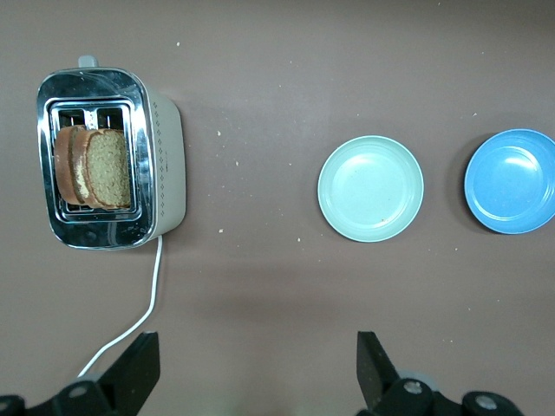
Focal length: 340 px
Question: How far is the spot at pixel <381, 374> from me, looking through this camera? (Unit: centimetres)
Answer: Depth: 11.4 centimetres.

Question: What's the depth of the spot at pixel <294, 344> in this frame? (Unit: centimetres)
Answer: Somewhere near 68.1 centimetres.

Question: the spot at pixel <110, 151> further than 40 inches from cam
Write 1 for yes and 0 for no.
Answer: 0

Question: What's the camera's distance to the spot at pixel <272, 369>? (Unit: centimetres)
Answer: Depth: 68.6 centimetres.

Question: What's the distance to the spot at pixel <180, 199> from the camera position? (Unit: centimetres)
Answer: Roughly 59.8 centimetres from the viewpoint.

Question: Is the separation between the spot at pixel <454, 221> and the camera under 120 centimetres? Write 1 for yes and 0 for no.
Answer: 1

